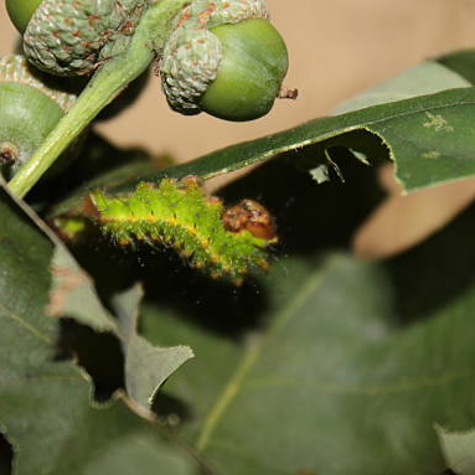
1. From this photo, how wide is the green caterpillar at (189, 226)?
Around 1.0 cm
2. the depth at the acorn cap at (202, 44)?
Around 14.7 cm
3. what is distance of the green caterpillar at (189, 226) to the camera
Around 16.2 cm
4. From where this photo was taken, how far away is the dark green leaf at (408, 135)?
Around 14.0 cm
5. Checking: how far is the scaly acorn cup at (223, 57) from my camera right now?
Around 14.8 cm
